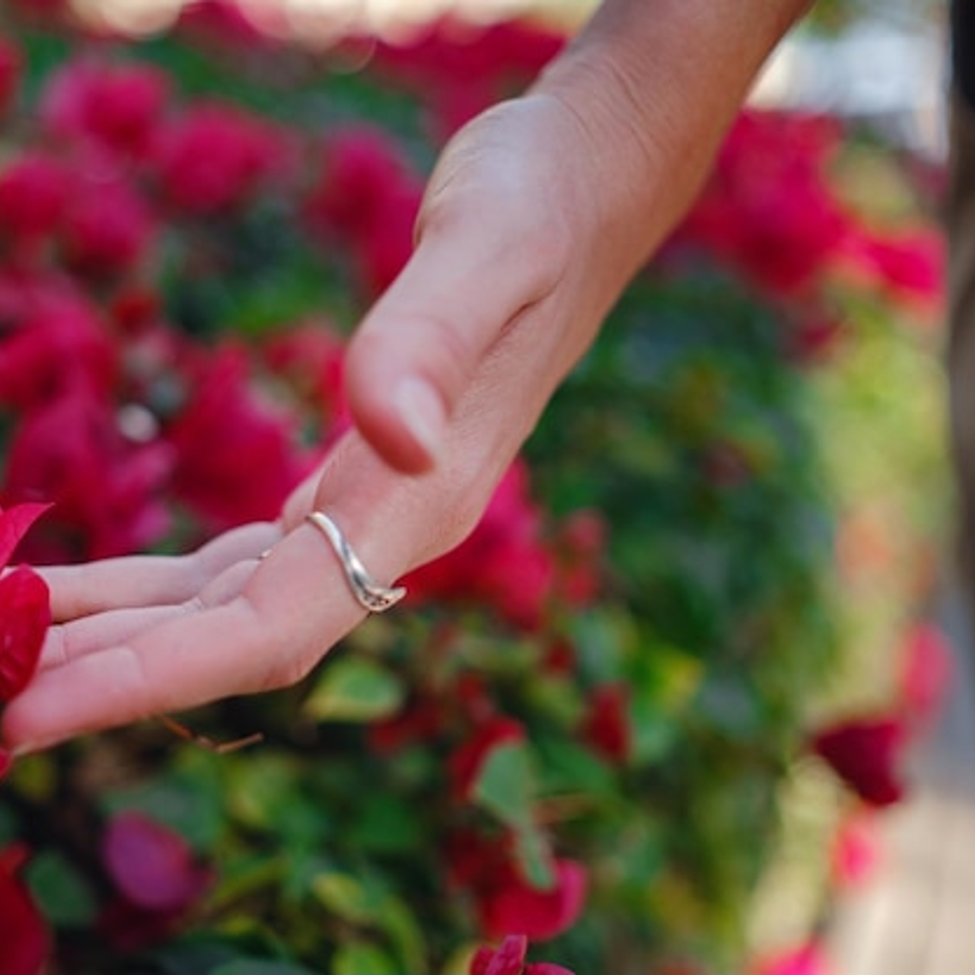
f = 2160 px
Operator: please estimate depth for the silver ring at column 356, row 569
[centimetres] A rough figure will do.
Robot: 37 cm
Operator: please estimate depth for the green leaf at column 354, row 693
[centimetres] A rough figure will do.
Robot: 49 cm
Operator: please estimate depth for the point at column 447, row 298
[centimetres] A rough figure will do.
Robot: 34 cm
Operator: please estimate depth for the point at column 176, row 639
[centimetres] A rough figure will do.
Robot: 35 cm
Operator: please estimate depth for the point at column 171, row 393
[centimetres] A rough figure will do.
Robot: 59 cm
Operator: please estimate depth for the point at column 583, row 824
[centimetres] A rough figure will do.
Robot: 53 cm
